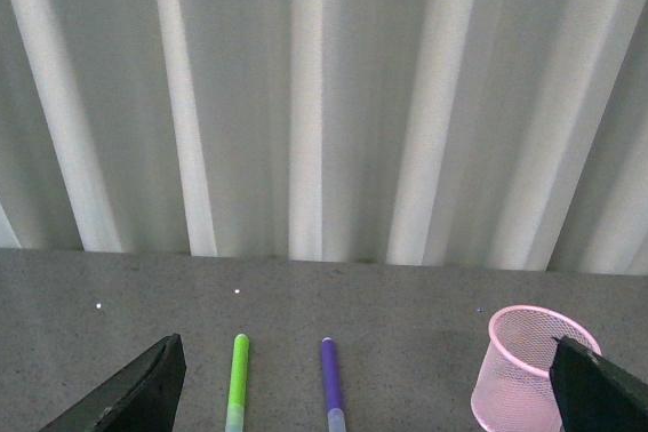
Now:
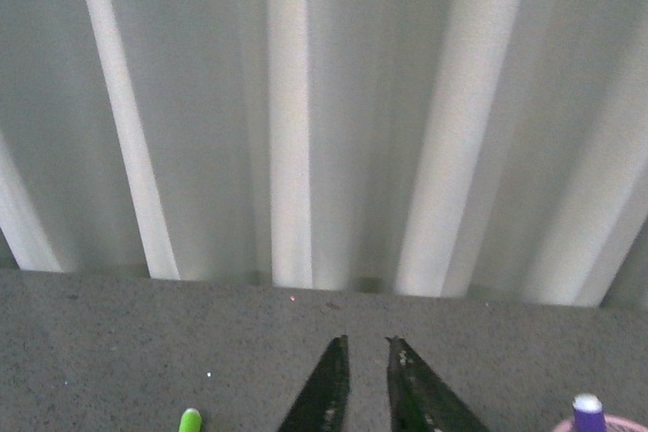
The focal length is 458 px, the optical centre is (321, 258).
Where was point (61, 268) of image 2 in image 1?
[121, 249]
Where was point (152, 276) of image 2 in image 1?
[194, 254]
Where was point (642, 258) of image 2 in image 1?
[577, 233]
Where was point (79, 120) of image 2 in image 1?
[143, 131]
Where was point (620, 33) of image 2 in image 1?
[539, 64]
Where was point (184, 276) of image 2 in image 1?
[221, 252]
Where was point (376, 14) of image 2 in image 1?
[368, 52]
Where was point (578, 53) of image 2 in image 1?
[512, 77]
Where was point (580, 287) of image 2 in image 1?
[528, 253]
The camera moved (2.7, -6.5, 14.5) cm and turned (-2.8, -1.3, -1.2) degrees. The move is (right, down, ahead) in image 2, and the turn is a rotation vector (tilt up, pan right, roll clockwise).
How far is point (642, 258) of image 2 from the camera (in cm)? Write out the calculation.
In image 1: (577, 233)
Lens distortion: small
Corrected for the turn = (577, 233) rotated by (2.8, 1.3, 1.2) degrees = (592, 216)
Disparity in x = 592 − 642 = -50 px
Pixels from centre = 592 − 321 = 271 px
Depth = (focal length × move right − pixels from centre × move ahead) / disparity = (458 × 2.7 − 271 × 14.5) / (-50) = (1236.6 − 3929.5) / (-50) = -2692.9 / (-50) = 53.9 cm
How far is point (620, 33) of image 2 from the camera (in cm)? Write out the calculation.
In image 1: (539, 64)
Lens distortion: small
Corrected for the turn = (539, 64) rotated by (2.8, 1.3, 1.2) degrees = (561, 40)
Disparity in x = 561 − 620 = -59 px
Pixels from centre = 561 − 321 = 240 px
Depth = (focal length × move right − pixels from centre × move ahead) / disparity = (458 × 2.7 − 240 × 14.5) / (-59) = (1236.6 − 3480) / (-59) = -2243.4 / (-59) = 38.0 cm
